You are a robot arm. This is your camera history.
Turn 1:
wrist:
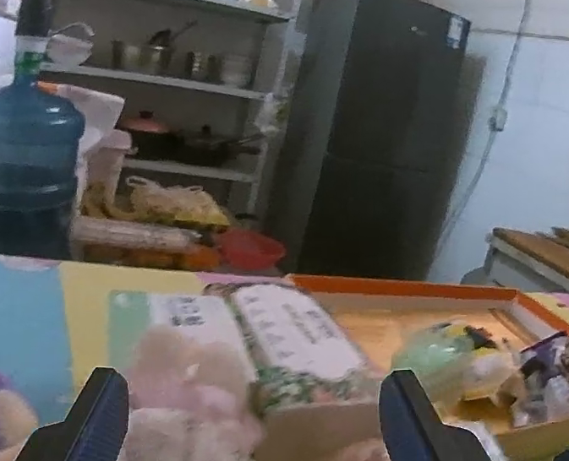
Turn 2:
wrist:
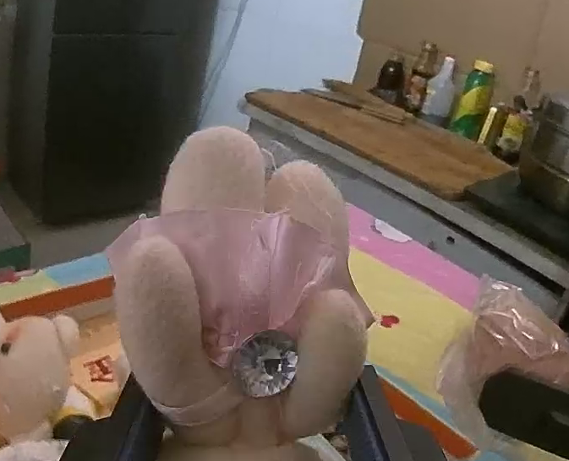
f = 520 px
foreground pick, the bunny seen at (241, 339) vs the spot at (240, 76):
the bunny seen at (241, 339)
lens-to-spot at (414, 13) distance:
4.8 feet
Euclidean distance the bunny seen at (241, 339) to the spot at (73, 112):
6.3 feet
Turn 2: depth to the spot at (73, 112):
5.9 feet
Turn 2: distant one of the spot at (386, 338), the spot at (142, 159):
the spot at (142, 159)
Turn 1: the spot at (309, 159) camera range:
7.2 feet
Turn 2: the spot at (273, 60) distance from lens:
6.3 feet
